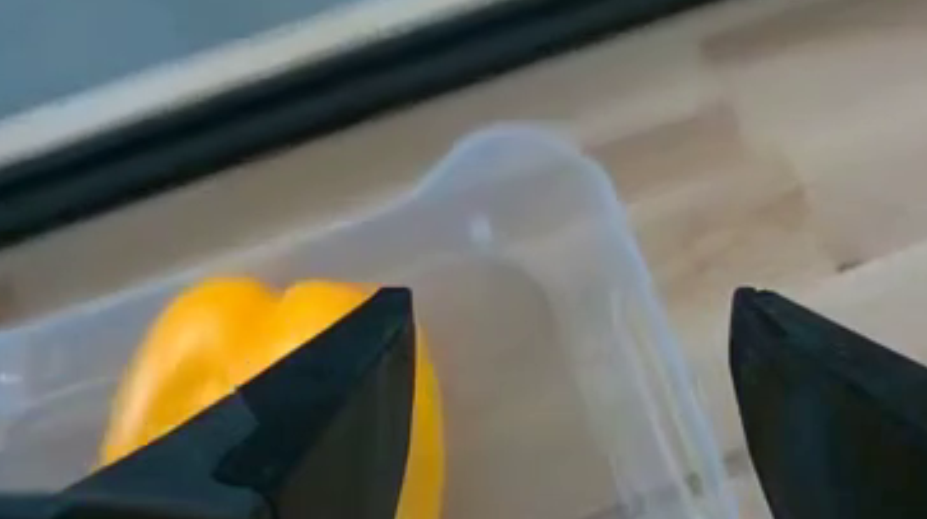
> Robot, is the pepper located at [230, 326] under 20 cm from your finger tips?
[1] Yes
[2] No
1
